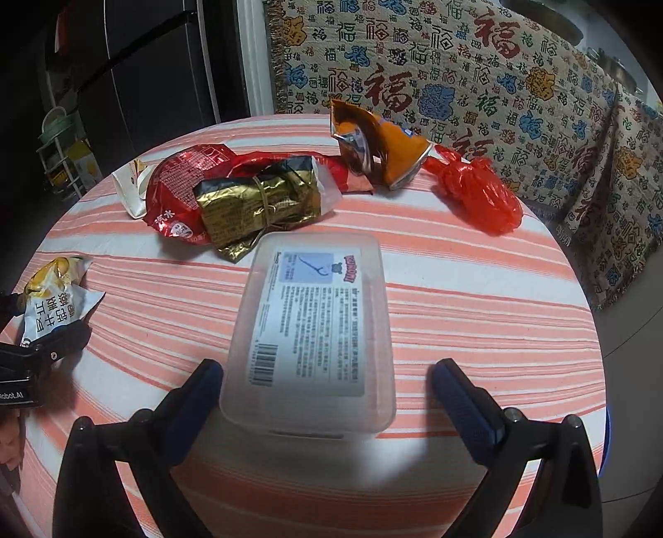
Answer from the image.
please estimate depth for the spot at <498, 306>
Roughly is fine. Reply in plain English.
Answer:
In camera coordinates, the spot at <498, 306> has a depth of 13 cm.
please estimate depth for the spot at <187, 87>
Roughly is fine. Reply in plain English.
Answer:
In camera coordinates, the spot at <187, 87> has a depth of 48 cm.
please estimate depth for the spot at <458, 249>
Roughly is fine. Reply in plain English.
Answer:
In camera coordinates, the spot at <458, 249> has a depth of 16 cm.
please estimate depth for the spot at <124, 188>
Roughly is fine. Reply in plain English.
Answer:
In camera coordinates, the spot at <124, 188> has a depth of 17 cm.
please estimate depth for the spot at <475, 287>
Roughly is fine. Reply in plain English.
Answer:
In camera coordinates, the spot at <475, 287> has a depth of 14 cm.
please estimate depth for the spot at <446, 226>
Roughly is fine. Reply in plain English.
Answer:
In camera coordinates, the spot at <446, 226> has a depth of 17 cm.
